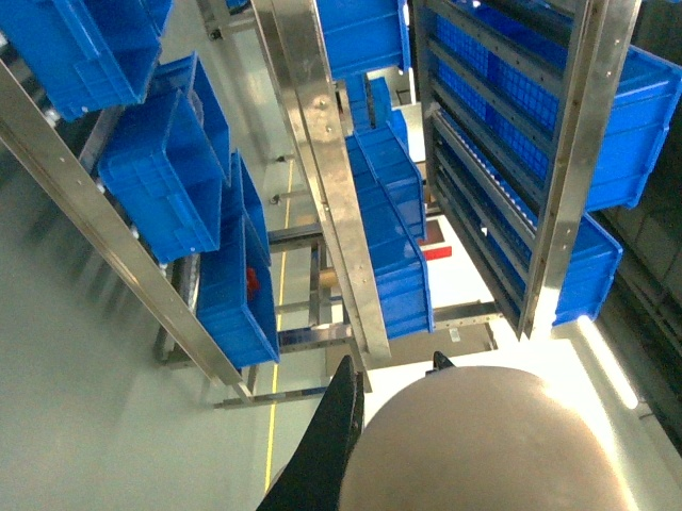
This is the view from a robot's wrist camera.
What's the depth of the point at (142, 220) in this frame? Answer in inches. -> 41.4 in
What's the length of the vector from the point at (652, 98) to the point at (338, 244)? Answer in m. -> 0.747 m
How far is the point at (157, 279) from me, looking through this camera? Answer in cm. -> 110.6 cm
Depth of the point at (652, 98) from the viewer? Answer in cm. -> 88.9 cm
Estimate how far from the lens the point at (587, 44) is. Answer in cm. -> 76.3 cm
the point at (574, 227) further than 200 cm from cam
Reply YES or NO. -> NO
